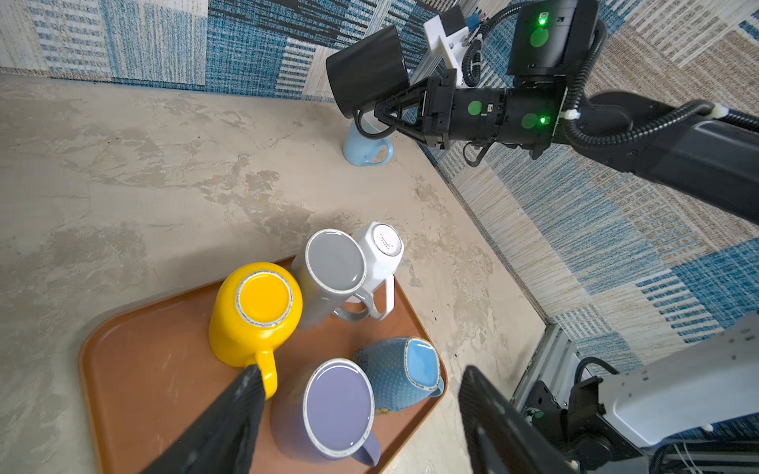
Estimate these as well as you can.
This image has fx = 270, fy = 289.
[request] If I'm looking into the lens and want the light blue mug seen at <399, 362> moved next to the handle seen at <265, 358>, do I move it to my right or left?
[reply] Right
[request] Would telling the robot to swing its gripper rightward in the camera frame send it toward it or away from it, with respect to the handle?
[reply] Away from it
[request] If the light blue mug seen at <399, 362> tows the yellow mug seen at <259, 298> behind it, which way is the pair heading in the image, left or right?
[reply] Right
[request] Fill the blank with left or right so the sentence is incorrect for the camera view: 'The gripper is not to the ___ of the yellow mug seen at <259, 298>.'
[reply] Right
